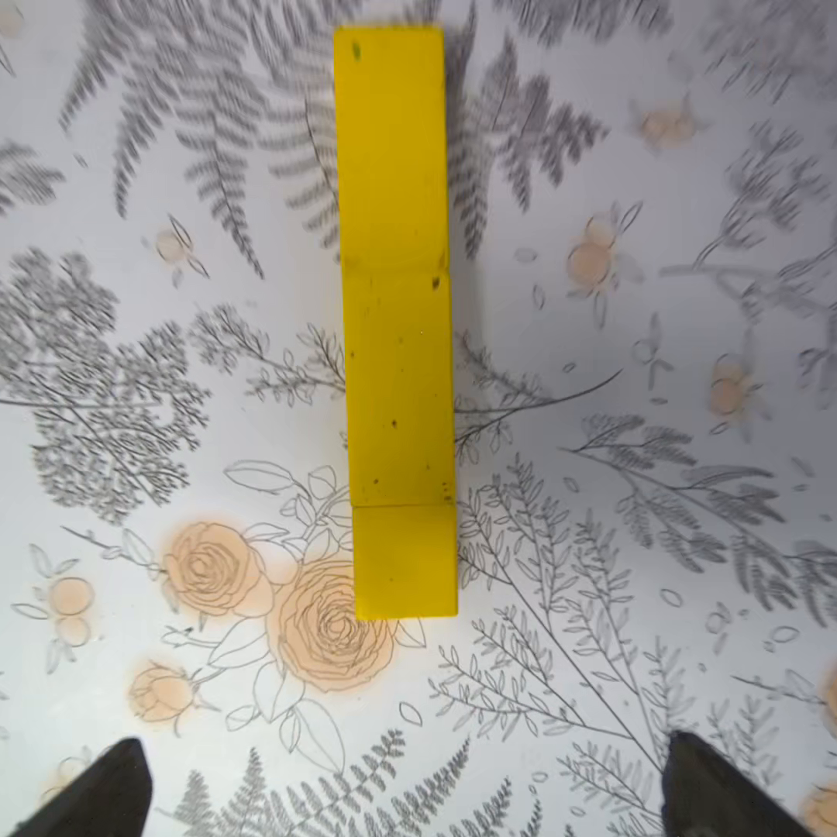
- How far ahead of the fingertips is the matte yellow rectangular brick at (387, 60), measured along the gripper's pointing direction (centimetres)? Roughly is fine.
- 11 centimetres.
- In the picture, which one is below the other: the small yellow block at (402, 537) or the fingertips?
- The fingertips appear below the small yellow block at (402, 537) in the picture.
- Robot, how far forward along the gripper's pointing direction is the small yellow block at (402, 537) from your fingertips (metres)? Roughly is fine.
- Roughly 0.06 metres ahead of the tips.
